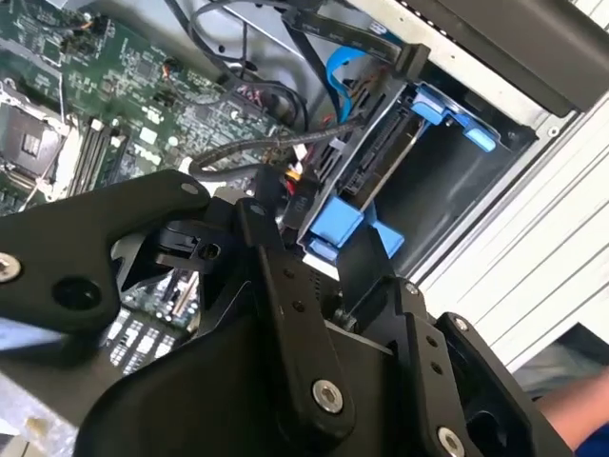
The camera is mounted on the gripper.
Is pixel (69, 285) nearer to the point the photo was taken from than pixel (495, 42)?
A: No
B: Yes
B: Yes
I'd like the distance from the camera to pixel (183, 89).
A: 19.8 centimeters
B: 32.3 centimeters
B: 32.3 centimeters
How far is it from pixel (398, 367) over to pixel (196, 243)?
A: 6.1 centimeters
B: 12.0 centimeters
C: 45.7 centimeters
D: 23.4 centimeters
A: 6.1 centimeters
